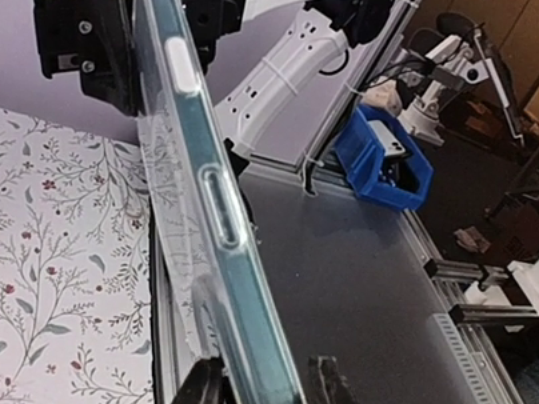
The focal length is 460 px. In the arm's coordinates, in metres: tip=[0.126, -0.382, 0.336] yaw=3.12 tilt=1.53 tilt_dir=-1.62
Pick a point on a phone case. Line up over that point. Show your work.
Phone case: at (219, 280)
Spot straight below the gripper: below the picture
Gap right in the picture ≈ -0.019 m
Gap up in the picture ≈ 0.007 m
Picture right, in the arm's axes = (cos(yaw), sin(yaw)) = (cos(3.12), sin(3.12)) = (-1.000, 0.022)
Picture up, in the arm's axes = (-sin(yaw), cos(yaw)) = (-0.022, -1.000)
Move = gap right × picture right + gap up × picture up = -0.019 × (-1.000, 0.022) + 0.007 × (-0.022, -1.000) = (0.019, -0.007) m
Target = tip + move = (0.126, -0.382) + (0.019, -0.007) = (0.145, -0.389) m
Distance to move = √(0.019² + (-0.007)²) = 0.02025 m
Lined up before moving (within 0.02 m)? 0.02025 ≥ 0.02, so no
